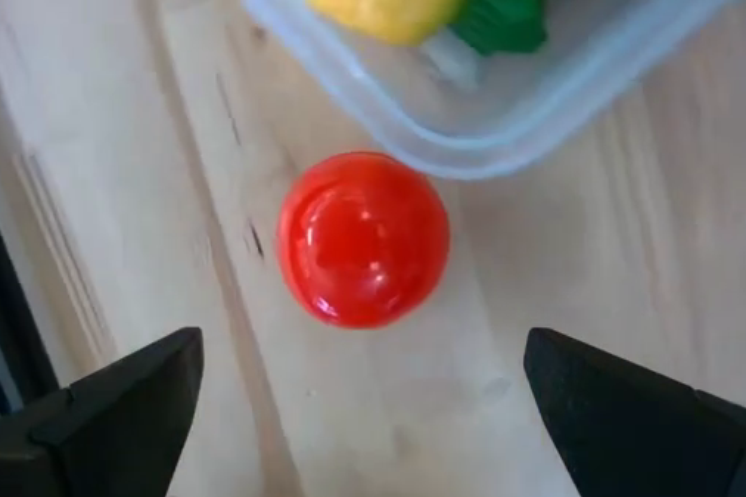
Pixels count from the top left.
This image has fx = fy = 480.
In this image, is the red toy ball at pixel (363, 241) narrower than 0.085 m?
Yes
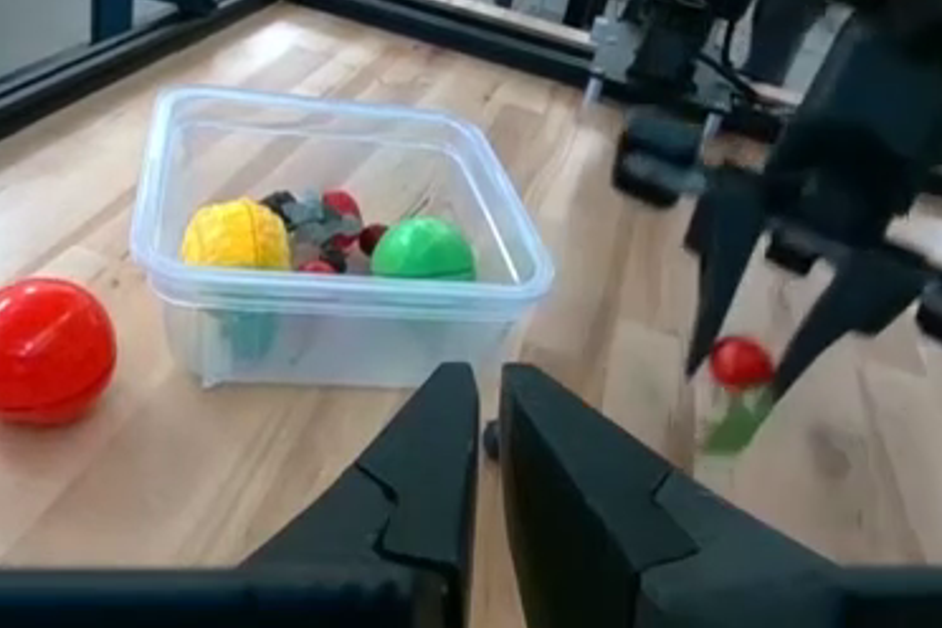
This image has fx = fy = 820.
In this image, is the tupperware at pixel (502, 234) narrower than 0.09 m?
No
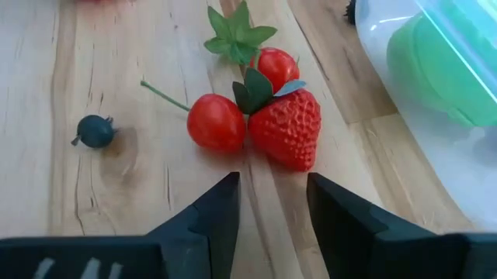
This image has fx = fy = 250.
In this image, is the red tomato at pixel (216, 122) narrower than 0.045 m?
Yes
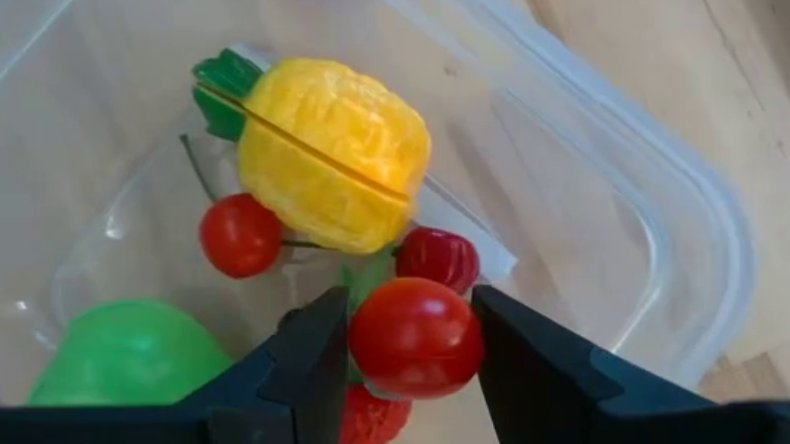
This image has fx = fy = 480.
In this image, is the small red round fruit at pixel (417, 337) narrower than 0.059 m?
Yes
